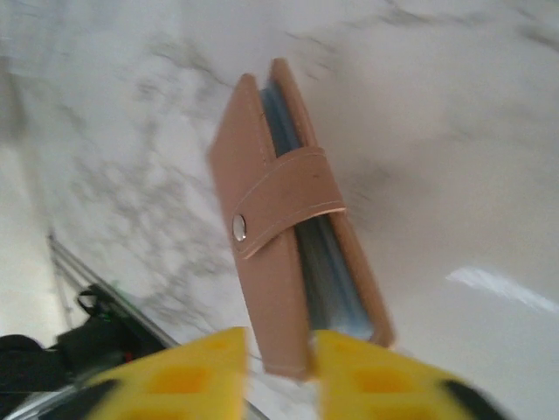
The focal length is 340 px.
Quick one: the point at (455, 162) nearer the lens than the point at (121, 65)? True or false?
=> True
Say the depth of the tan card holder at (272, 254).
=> 10.7 cm
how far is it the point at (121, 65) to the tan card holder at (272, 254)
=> 22.2 cm
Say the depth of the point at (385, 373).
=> 7.1 cm
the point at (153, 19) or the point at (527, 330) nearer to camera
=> The point at (527, 330)
